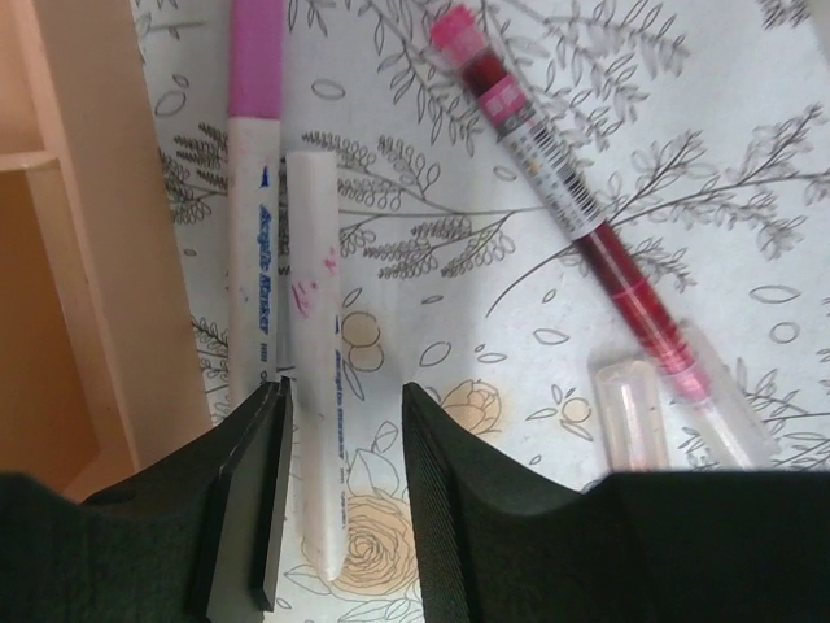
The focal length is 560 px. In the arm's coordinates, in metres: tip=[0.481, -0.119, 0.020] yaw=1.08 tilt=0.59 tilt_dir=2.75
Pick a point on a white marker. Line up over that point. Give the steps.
White marker: at (313, 165)
Spot straight below the gripper: (343, 386)
Error right in the image ≈ -0.007 m
Error up in the image ≈ 0.058 m
Image right, in the arm's axes = (cos(yaw), sin(yaw)) = (cos(1.08), sin(1.08)) = (0.471, 0.882)
Image up, in the arm's axes = (-sin(yaw), cos(yaw)) = (-0.882, 0.471)
Move = error right × image right + error up × image up = -0.007 × (0.471, 0.882) + 0.058 × (-0.882, 0.471) = (-0.054, 0.021) m
New position = tip + move = (0.481, -0.119) + (-0.054, 0.021) = (0.427, -0.098) m
Length of the move = √((-0.054)² + 0.021²) = 0.058 m
Lined up to begin with (within 0.02 m)? 0.058 ≥ 0.02, so no
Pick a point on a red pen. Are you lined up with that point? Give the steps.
Red pen: at (739, 441)
Spot straight below the gripper: (343, 386)
Error right in the image ≈ 0.104 m
Error up in the image ≈ -0.010 m
Image right, in the arm's axes = (cos(yaw), sin(yaw)) = (cos(1.08), sin(1.08)) = (0.471, 0.882)
Image up, in the arm's axes = (-sin(yaw), cos(yaw)) = (-0.882, 0.471)
Move = error right × image right + error up × image up = 0.104 × (0.471, 0.882) + (-0.010) × (-0.882, 0.471) = (0.058, 0.087) m
New position = tip + move = (0.481, -0.119) + (0.058, 0.087) = (0.539, -0.032) m
Length of the move = √(0.058² + 0.087²) = 0.105 m
Lined up (within 0.02 m)? 0.105 ≥ 0.02, so no
